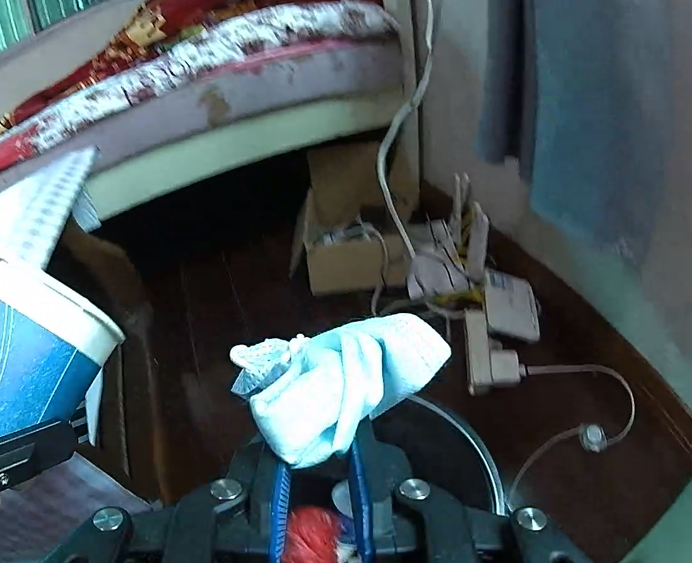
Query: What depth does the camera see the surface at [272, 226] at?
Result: Depth: 1054 millimetres.
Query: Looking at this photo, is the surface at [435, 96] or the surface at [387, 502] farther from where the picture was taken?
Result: I'd go with the surface at [435, 96].
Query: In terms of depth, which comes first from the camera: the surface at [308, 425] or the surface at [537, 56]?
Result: That's the surface at [308, 425].
